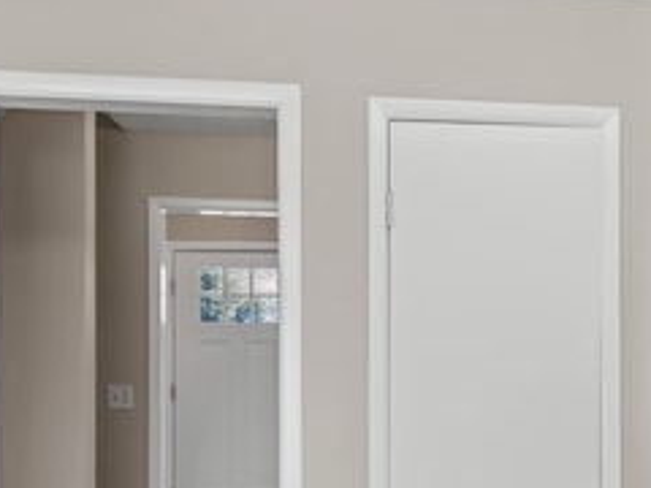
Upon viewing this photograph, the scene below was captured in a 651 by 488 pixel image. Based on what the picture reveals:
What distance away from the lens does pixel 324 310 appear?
2448 mm

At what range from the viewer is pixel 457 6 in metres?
2.53

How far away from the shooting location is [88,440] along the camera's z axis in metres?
3.45

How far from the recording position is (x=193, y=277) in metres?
6.19

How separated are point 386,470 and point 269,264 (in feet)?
12.7

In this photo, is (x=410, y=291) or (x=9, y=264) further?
(x=9, y=264)

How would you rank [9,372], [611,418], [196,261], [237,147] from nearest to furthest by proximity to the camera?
[611,418]
[9,372]
[237,147]
[196,261]

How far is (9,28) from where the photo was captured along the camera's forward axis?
8.24 feet

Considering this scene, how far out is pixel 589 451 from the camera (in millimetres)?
2411

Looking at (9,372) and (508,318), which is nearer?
(508,318)

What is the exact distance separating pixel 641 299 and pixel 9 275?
92.9 inches

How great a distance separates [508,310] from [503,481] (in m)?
0.49

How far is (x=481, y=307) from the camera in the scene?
2457mm

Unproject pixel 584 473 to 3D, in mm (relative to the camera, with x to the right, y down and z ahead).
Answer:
(744, 657, 2407)

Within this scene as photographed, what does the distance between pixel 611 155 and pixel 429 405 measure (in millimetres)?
884

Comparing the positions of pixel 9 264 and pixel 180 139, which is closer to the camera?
pixel 9 264

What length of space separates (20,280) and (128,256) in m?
1.33

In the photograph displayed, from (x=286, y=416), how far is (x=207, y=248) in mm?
3808

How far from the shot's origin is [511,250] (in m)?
2.47

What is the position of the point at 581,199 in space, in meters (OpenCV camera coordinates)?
(0.74, -0.13, 2.48)

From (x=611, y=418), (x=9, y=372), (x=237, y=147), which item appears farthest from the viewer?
(x=237, y=147)

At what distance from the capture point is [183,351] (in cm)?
615

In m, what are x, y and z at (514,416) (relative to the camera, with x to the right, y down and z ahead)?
(0.54, 0.49, 2.43)
